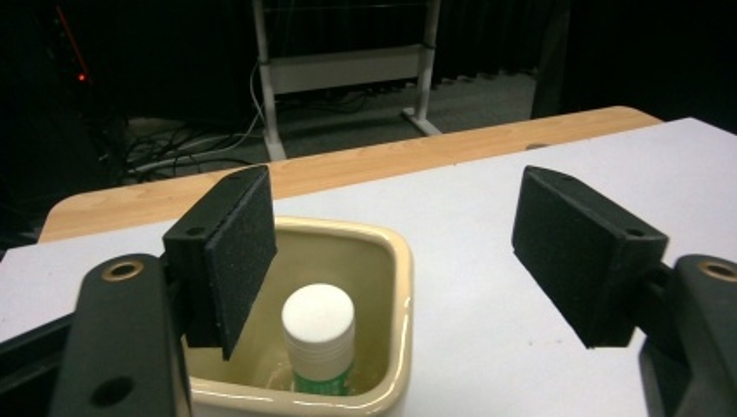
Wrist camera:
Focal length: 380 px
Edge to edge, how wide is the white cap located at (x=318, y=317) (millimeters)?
23 mm
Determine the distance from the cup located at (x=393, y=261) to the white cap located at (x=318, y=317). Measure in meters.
0.039 m
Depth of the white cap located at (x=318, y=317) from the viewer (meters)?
0.133 m
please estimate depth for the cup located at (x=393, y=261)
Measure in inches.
6.1 in
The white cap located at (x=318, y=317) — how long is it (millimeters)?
34 mm
